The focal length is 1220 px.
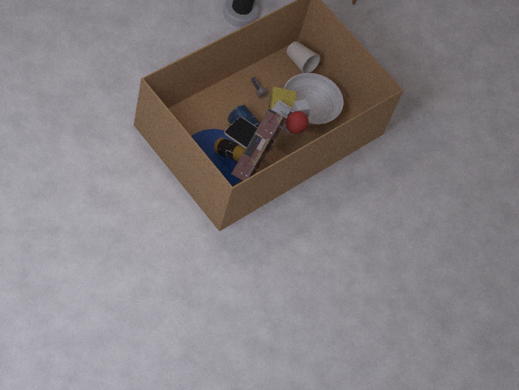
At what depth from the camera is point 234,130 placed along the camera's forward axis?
10.827 ft

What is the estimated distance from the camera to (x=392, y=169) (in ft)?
11.373

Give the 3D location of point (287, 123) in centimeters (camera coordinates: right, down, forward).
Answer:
(7.5, -19.0, 326.1)

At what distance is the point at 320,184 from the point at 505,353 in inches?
26.82

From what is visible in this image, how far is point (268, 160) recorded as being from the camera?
133.97 inches

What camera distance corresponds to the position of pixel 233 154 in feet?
10.790

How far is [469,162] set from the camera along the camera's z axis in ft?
11.572

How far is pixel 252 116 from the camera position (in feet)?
11.136

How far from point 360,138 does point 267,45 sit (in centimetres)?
39.7

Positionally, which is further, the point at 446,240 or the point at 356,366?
the point at 446,240

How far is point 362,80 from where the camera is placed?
3.474 m

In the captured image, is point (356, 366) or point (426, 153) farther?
point (426, 153)

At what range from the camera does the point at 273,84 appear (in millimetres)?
3545

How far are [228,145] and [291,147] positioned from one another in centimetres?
21.7

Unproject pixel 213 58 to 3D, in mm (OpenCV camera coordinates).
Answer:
(-127, -377, 3380)

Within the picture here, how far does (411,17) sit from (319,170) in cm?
68.0

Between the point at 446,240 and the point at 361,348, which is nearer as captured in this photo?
the point at 361,348

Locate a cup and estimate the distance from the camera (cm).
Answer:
[303, 57], 349.7 cm

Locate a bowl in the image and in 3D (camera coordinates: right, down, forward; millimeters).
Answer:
(317,97), at (169, -284, 3543)
